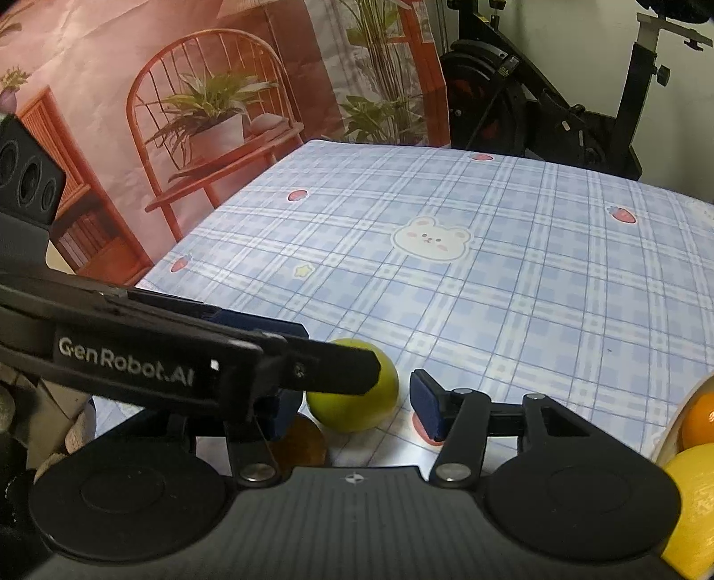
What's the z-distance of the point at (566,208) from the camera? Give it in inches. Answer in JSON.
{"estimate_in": 9.7}
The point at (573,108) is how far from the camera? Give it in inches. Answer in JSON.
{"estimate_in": 21.0}
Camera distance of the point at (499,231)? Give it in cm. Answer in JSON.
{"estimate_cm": 24.4}
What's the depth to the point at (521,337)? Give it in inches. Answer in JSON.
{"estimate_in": 6.9}
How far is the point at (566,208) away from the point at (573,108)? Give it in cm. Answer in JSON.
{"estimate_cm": 53.6}
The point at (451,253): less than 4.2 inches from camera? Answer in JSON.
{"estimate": false}
